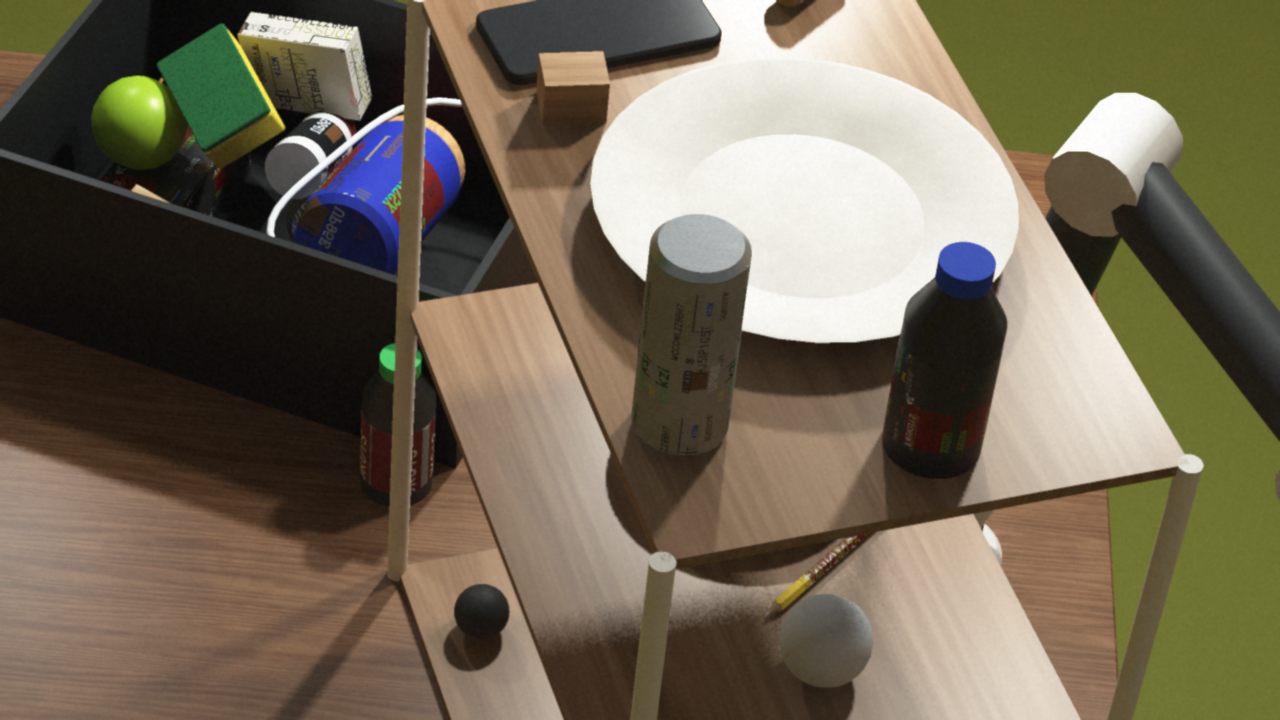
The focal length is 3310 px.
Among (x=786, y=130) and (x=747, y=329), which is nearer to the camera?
(x=747, y=329)

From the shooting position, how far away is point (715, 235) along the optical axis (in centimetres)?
170.4

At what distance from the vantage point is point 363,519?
2452mm

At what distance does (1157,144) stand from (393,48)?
0.760 metres

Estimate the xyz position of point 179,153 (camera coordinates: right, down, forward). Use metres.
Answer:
(-0.365, -0.164, 2.622)

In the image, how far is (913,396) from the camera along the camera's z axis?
174.5cm

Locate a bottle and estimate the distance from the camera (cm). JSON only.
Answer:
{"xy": [946, 367], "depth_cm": 172.1}

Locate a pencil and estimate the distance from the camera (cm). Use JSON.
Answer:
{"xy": [814, 574], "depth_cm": 206.8}

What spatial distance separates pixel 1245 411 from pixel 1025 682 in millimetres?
1719

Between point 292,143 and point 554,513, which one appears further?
point 292,143

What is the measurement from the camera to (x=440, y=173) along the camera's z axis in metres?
2.530

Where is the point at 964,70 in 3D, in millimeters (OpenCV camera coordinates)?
(400, -357, 4082)

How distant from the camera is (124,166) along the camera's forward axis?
260.5 cm

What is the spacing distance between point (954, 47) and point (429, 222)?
5.626ft

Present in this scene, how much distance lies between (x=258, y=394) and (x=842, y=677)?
698 mm

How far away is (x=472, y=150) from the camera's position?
2.689 metres

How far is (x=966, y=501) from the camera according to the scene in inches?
69.61

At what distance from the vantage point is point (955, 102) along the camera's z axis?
2.009 meters

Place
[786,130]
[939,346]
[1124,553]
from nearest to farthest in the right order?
1. [939,346]
2. [786,130]
3. [1124,553]
